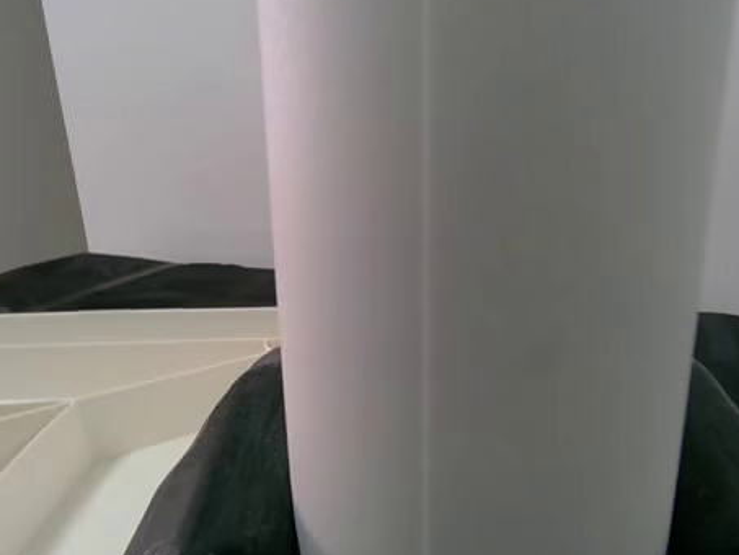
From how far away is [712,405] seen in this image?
0.065 meters

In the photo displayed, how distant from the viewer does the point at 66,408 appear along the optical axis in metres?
0.301

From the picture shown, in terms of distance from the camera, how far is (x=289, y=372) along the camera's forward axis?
0.059 m

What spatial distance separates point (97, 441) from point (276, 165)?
286mm

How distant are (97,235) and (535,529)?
76.8 centimetres

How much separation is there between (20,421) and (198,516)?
0.266 meters

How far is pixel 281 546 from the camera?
5.7 cm

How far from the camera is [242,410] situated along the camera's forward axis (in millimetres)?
66

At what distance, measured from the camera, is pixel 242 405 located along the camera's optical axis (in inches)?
2.64

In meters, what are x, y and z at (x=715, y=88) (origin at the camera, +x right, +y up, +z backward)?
(0.029, 0.016, -0.054)

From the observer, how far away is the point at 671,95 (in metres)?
0.051

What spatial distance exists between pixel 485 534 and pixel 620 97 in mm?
36

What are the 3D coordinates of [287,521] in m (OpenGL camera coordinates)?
(-0.007, -0.022, -0.058)

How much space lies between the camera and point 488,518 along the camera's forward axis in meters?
0.053

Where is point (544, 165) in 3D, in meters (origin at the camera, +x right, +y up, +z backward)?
(0.014, 0.009, -0.051)

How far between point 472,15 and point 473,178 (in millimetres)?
12

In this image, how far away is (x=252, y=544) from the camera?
0.178ft

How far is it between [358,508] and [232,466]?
0.042 ft
